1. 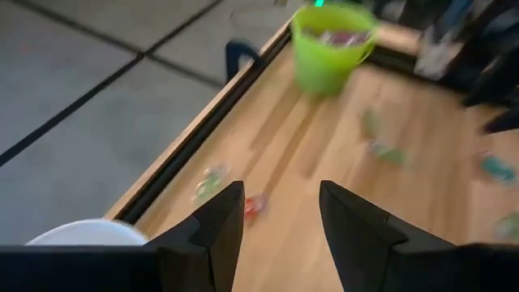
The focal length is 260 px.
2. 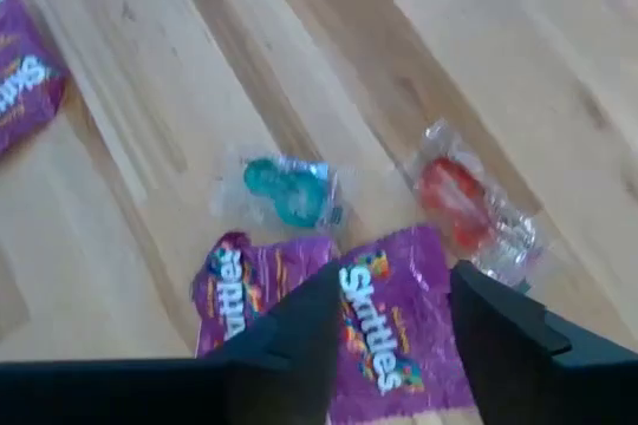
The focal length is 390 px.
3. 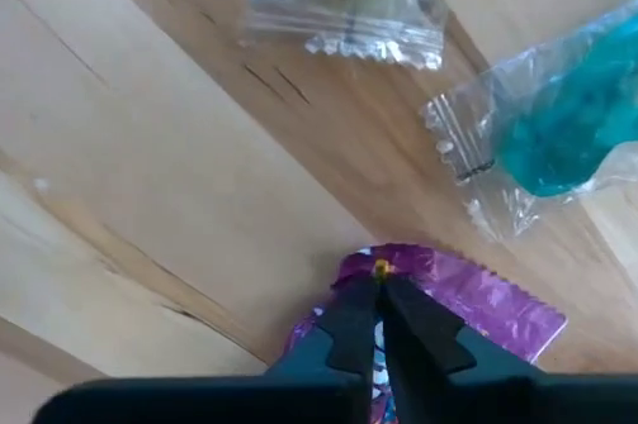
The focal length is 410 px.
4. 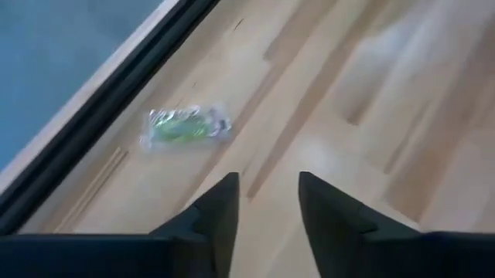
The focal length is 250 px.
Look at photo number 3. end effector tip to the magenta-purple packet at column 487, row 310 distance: 28 millimetres
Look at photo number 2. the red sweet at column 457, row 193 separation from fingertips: 80 millimetres
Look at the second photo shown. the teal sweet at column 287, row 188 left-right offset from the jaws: Left 46 millimetres
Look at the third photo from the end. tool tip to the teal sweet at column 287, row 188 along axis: 87 millimetres
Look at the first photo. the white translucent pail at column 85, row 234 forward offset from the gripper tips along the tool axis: 102 millimetres
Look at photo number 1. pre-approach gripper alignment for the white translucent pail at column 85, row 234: Left 173 millimetres, down 102 millimetres
